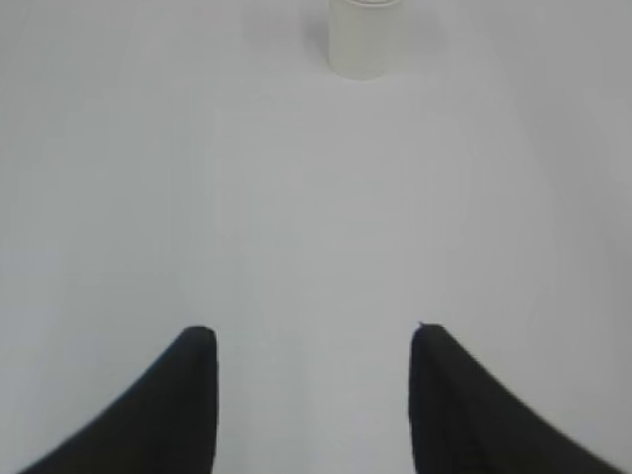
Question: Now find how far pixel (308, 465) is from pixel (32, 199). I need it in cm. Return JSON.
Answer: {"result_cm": 26.2}

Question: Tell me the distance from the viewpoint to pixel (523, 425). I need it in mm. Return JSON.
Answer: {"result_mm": 85}

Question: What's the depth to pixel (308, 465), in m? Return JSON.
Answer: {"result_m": 0.347}

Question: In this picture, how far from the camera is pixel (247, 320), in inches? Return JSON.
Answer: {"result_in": 15.5}

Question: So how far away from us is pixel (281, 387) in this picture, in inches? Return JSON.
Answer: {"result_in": 14.6}

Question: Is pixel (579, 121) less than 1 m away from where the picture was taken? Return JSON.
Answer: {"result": true}

